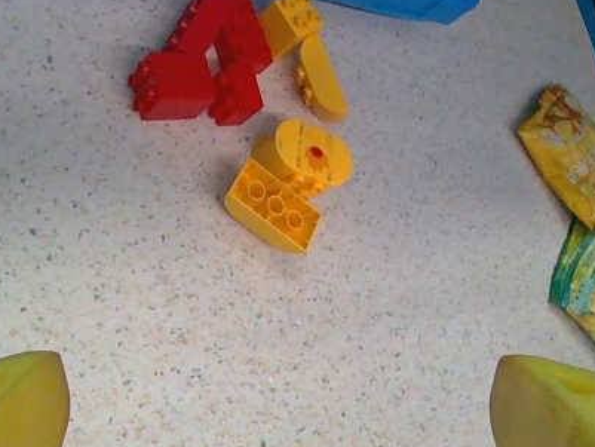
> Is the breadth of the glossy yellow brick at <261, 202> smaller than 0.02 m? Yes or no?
no
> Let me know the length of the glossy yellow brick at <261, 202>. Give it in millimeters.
Approximately 62 mm.
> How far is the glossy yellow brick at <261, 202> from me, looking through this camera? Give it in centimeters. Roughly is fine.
Somewhere near 36 cm.
